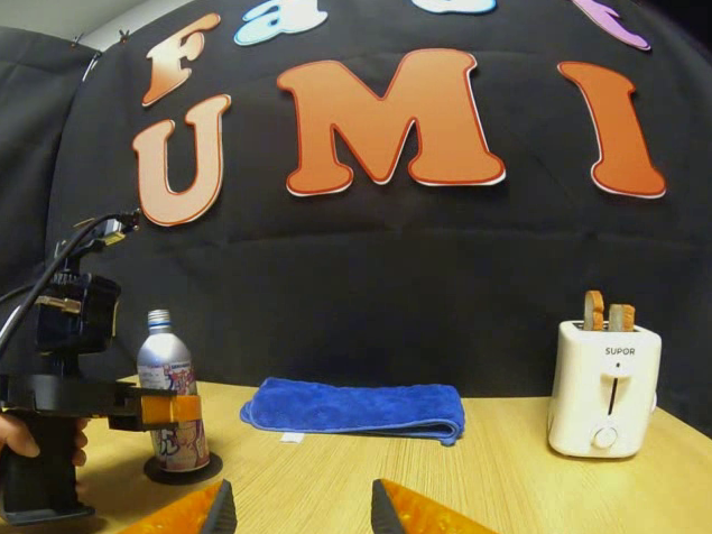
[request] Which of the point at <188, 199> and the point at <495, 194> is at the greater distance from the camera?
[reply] That would be the point at <188, 199>.
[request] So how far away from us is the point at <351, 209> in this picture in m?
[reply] Estimated at 0.581 m.
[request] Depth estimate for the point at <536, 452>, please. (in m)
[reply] 0.333 m, roughly.
